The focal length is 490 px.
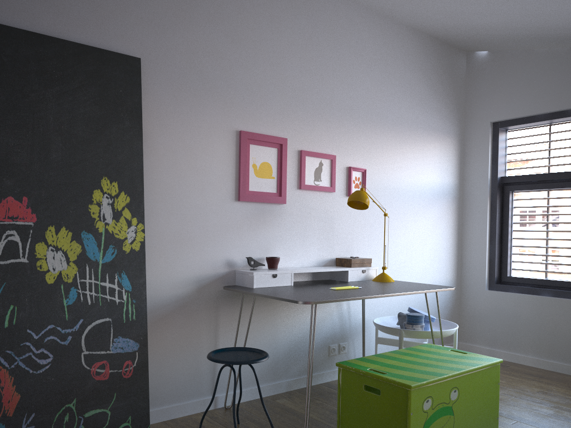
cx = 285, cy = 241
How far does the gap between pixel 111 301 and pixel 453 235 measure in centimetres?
326

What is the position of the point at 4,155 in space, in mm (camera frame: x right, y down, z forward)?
(-1258, -385, 2212)

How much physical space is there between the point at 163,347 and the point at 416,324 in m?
1.69

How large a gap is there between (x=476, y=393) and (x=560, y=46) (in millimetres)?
2994

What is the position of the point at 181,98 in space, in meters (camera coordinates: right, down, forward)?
(-0.60, -0.82, 2.84)

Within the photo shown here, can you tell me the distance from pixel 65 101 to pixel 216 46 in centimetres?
101

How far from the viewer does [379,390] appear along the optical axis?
275cm

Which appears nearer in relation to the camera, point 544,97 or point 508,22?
point 508,22

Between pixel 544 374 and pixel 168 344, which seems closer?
pixel 168 344

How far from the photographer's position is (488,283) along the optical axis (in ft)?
14.8

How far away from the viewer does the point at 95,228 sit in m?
2.44

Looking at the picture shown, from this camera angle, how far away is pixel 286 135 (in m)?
3.33

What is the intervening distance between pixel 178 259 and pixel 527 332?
3070 mm

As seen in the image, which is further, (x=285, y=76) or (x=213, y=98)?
(x=285, y=76)

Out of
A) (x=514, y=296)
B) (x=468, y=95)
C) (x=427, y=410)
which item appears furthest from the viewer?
(x=468, y=95)

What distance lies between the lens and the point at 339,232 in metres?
3.67

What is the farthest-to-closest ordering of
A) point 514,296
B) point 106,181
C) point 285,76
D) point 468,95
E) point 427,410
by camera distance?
1. point 468,95
2. point 514,296
3. point 285,76
4. point 106,181
5. point 427,410

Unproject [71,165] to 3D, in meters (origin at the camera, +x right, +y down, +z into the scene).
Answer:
(-1.03, -0.37, 2.39)

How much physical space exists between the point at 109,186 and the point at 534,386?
3217 millimetres

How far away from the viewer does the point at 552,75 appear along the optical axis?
4054mm

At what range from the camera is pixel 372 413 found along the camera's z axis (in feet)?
7.84

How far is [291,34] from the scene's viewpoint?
10.9 feet

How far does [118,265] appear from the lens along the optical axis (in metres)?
2.50
